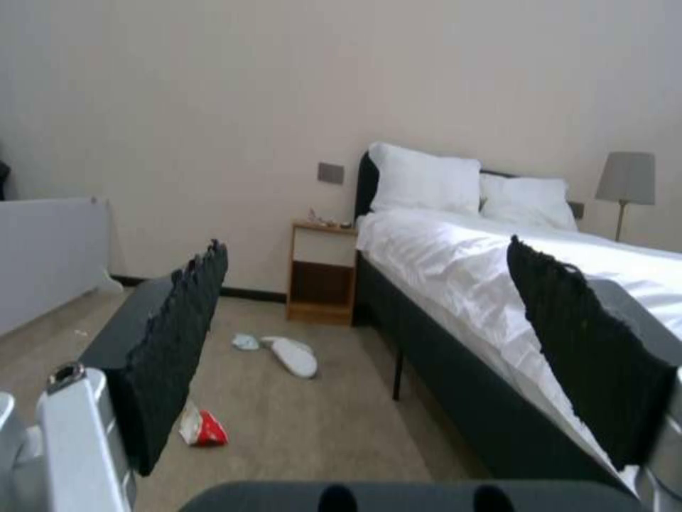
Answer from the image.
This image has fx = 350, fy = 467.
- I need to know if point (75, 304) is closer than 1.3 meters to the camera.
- No
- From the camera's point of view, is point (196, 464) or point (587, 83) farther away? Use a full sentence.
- Between point (196, 464) and point (587, 83), the one that lies farther from the camera is point (587, 83).
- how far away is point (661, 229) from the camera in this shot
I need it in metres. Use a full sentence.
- In this image, the depth of point (661, 229) is roughly 2.74 meters.
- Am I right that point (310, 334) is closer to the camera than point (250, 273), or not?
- Yes
